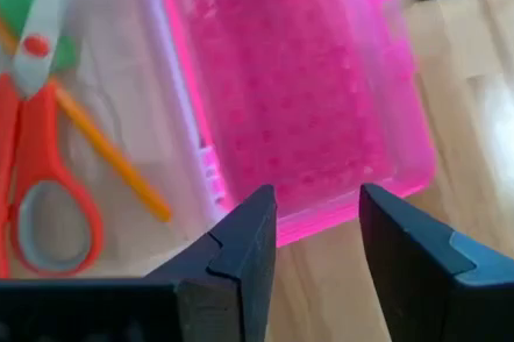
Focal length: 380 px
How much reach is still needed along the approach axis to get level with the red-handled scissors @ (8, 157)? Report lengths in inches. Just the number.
2.1

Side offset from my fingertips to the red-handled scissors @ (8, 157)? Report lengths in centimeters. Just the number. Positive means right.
-13.2

